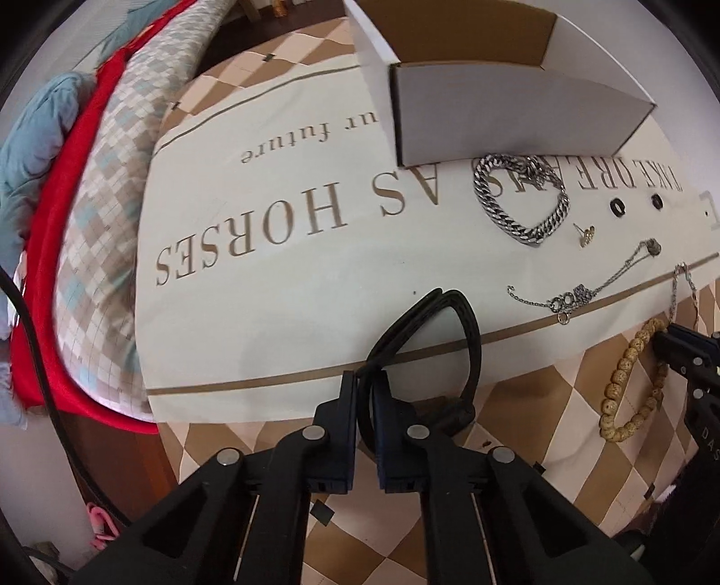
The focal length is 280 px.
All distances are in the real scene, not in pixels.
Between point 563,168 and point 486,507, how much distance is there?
193 millimetres

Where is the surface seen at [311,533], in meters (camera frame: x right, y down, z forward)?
(-0.031, 0.136, 0.122)

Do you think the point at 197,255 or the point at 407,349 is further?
the point at 197,255

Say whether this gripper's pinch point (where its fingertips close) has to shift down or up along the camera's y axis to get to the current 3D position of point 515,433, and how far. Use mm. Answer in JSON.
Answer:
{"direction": "down", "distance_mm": 31}

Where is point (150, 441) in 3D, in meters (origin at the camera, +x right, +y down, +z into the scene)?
(-0.751, 0.482, 0.670)

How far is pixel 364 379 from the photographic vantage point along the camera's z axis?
0.398ft

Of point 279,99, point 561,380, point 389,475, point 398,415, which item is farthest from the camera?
point 279,99

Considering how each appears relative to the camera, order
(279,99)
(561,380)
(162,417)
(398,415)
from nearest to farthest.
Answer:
(398,415) < (561,380) < (162,417) < (279,99)

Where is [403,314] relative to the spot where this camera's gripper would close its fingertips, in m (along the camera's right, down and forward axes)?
(0.020, -0.030, 0.002)

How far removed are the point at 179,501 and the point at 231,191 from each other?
0.578 feet

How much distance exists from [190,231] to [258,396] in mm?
121

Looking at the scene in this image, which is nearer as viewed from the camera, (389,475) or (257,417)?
(389,475)

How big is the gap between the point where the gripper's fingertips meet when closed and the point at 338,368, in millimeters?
12

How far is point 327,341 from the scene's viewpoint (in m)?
0.14

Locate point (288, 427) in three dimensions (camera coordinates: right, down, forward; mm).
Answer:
(-39, 64, 133)

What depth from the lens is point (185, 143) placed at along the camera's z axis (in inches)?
7.09

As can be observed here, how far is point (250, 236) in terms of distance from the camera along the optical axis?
152mm

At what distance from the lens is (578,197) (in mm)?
127

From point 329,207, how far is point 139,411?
0.969ft

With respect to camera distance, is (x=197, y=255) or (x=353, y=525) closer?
(x=353, y=525)

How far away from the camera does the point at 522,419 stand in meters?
0.12

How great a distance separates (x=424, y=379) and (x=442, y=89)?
0.13 m

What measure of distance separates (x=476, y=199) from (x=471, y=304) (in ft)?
0.20

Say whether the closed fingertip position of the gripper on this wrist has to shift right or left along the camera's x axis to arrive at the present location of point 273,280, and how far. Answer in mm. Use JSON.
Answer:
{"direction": "left", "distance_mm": 48}

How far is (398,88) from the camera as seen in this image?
86 millimetres

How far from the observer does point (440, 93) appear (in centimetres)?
8.9

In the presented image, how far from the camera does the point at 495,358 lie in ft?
0.41
